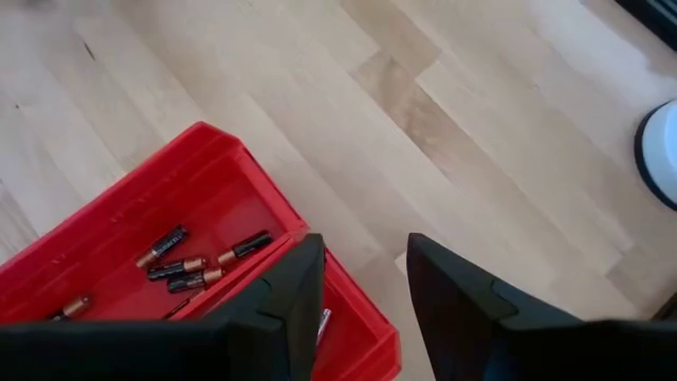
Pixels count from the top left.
**Is the gripper more to the left than the red tray @ (201, 186) is?**
No.

**What does the arm have to do, in the gripper's frame, to bring its fingertips to the copper-topped battery @ (191, 265) in centimetres? Number only. Count right and down and forward as positive.**
(-13.8, 11.1, 16.3)

**Estimate the distance from the camera to the black-and-copper battery @ (172, 238). Report lengths in centimetres. Number only.**
30.6

